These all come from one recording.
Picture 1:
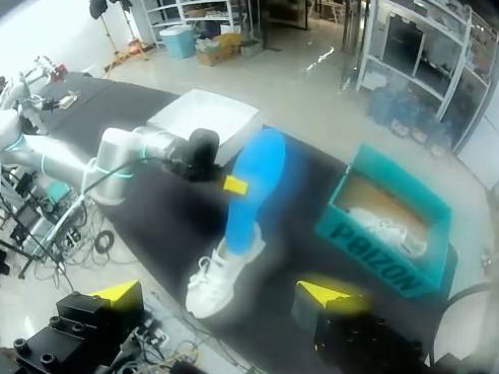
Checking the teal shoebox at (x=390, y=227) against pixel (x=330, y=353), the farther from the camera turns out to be the teal shoebox at (x=390, y=227).
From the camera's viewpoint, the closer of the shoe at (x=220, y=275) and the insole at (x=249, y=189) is the insole.
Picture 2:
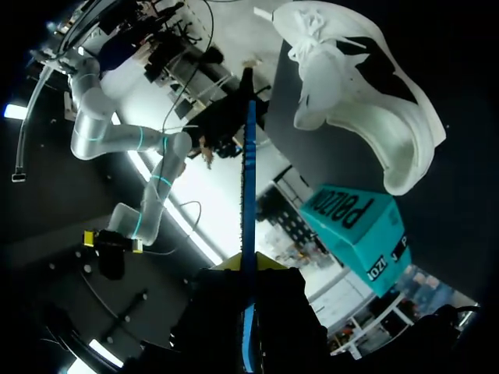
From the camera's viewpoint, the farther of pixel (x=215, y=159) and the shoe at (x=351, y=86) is pixel (x=215, y=159).
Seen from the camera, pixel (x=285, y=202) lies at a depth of two hundred eighty-two centimetres.
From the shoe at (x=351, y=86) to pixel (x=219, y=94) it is three hundred fifty-one centimetres.
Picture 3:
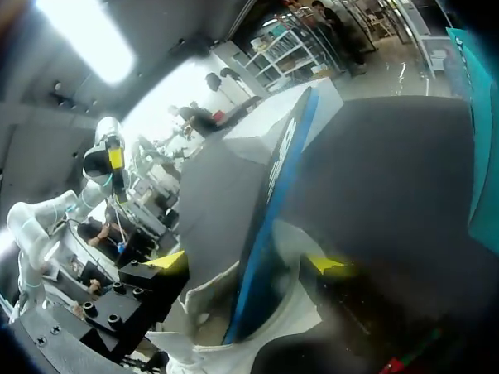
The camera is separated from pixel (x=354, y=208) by twenty-one centimetres.
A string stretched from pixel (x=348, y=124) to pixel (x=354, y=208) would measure twenty-four centimetres.
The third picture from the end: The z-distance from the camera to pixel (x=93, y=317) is five centimetres.
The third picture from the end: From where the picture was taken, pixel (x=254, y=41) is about three hundred seven centimetres away.
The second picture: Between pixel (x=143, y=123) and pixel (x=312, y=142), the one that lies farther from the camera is pixel (x=143, y=123).
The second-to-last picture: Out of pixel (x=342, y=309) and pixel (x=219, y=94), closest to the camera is pixel (x=342, y=309).
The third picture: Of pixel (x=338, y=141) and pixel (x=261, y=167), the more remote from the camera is pixel (x=261, y=167).
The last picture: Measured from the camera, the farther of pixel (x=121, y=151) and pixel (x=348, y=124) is pixel (x=348, y=124).
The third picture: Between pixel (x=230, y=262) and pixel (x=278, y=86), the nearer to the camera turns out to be pixel (x=230, y=262).
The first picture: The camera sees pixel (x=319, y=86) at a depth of two hundred forty-eight centimetres.
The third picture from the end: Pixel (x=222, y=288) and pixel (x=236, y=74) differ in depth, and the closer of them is pixel (x=222, y=288).
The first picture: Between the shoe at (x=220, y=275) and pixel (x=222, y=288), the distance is five centimetres.
